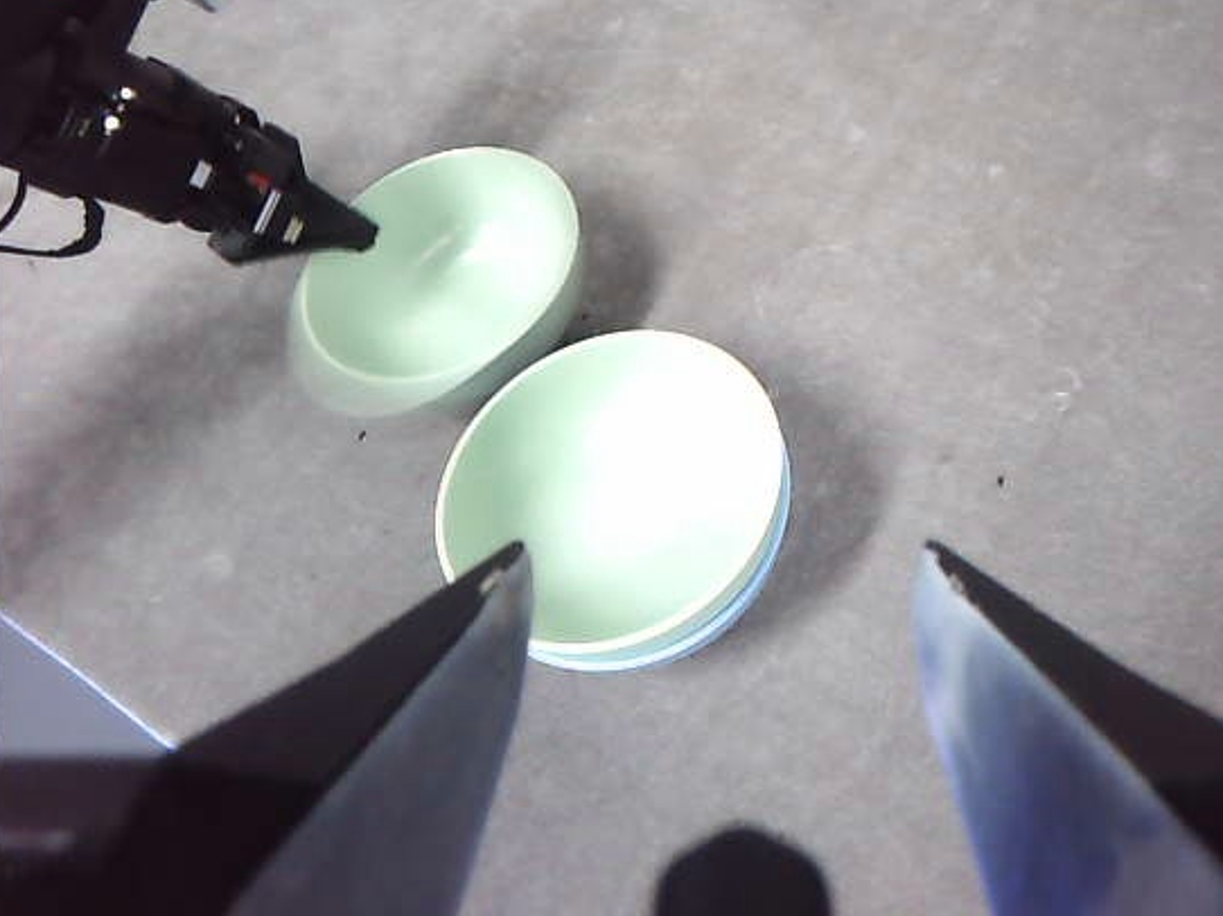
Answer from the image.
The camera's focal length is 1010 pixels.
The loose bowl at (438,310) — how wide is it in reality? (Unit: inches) 5 inches
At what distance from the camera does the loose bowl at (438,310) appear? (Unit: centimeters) 53 centimeters
